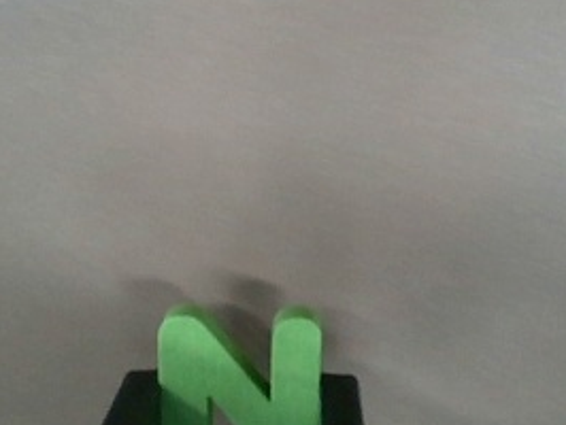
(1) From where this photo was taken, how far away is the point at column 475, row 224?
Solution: Approximately 16.5 cm.
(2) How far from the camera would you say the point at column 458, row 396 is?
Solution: Maybe 17.2 cm.
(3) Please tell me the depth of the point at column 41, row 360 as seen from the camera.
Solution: Its depth is about 17.0 cm.
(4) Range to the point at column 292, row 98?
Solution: About 16.0 cm from the camera.
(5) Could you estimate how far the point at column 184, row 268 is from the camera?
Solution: I'd estimate 16.6 cm.
